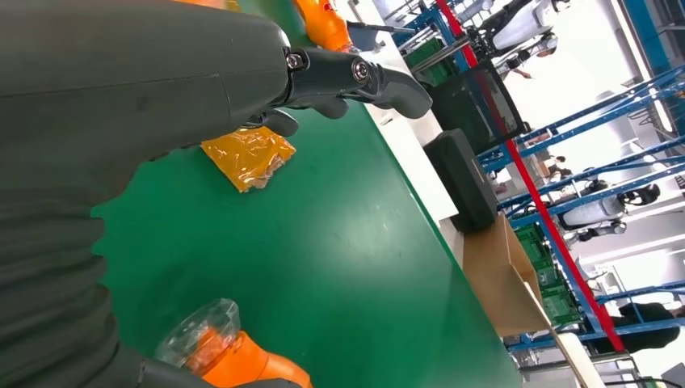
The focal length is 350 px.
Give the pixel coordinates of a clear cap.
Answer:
[198,334]

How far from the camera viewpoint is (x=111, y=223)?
25.9cm

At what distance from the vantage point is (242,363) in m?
0.24
